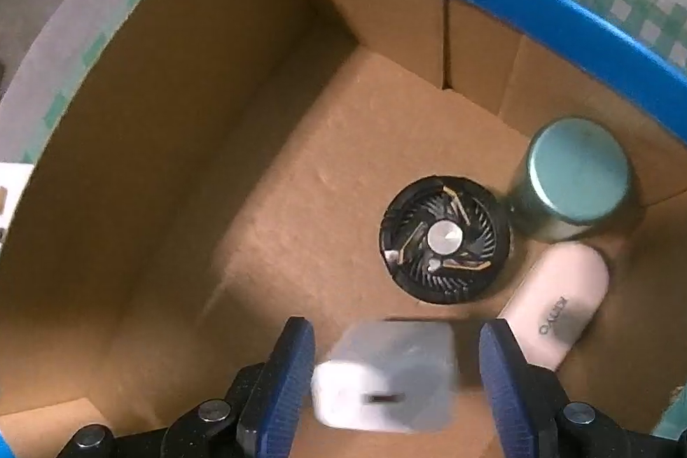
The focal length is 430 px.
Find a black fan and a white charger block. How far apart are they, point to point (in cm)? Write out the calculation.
Black fan: at (447, 231), depth ≈ 18.4 cm
White charger block: at (559, 294), depth ≈ 17.6 cm
Difference in the image plane ≈ 5.6 cm
Depth difference = 18.4 − 17.6 = 0.8 cm
Straight-line distance = √(difference in the image plane² + depth difference²) = √(5.6² + 0.8²) = 5.7 cm
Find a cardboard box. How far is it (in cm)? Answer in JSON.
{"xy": [318, 57], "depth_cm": 23.4}
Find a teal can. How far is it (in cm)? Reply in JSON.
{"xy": [575, 174], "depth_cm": 14.8}
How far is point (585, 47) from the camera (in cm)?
11.9
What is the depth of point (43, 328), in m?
0.162
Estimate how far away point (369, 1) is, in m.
0.179
